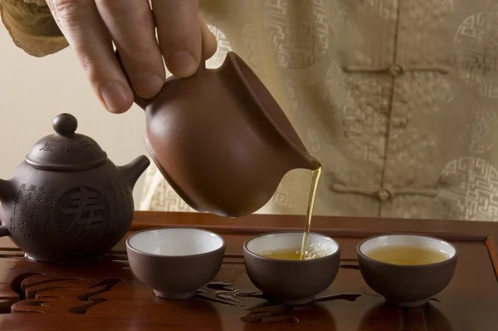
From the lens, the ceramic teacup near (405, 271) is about 61 cm away.
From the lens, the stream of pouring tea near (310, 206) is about 66 cm away.
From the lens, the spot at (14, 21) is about 80 cm away.
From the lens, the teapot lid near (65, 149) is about 68 cm away.
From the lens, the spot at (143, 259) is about 62 cm away.
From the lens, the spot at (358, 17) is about 83 cm away.
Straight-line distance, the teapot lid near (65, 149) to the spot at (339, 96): 25 cm.
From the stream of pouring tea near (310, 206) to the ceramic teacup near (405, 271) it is 8 cm.
